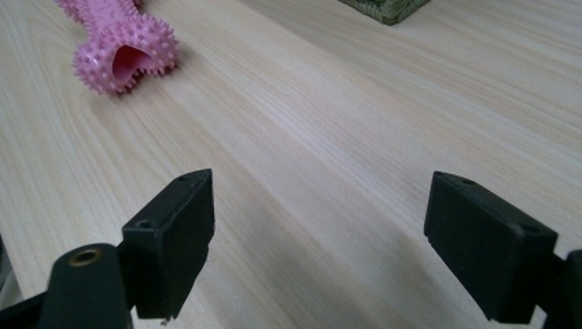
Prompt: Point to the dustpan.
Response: no dustpan in view

Prompt: Any toy in view?
Response: yes

